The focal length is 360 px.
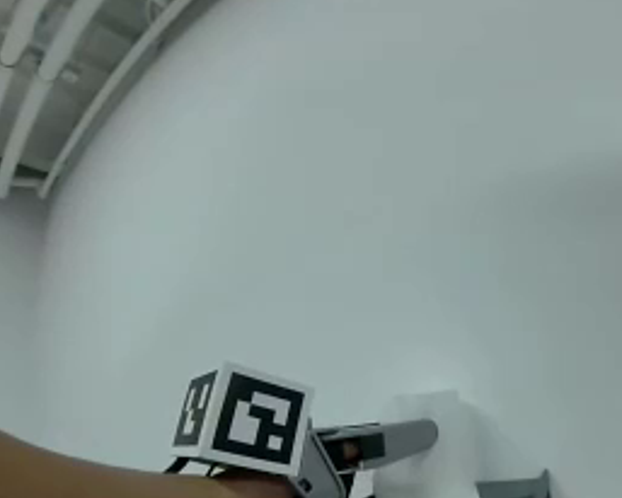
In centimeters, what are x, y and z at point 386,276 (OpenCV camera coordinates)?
(8.8, 3.2, 44.9)

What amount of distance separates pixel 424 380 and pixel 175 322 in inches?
22.18

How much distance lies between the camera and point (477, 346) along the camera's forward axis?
341mm

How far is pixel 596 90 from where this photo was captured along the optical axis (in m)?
0.347

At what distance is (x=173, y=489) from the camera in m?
0.213

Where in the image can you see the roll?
(432, 484)

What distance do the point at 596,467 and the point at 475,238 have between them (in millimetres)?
277

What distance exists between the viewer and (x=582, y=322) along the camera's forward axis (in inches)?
10.89

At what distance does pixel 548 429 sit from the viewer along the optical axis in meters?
0.263

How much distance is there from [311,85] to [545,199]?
47.9 cm

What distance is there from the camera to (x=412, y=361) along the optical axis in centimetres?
38.8

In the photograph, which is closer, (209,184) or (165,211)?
(209,184)

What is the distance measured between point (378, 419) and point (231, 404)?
23.3 centimetres

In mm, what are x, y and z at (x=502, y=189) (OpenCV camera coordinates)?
(201, -77, 382)

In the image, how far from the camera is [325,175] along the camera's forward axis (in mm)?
580

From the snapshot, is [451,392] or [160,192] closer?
[451,392]

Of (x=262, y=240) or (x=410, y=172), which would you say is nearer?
(x=410, y=172)

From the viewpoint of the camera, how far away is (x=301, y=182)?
2.011 feet
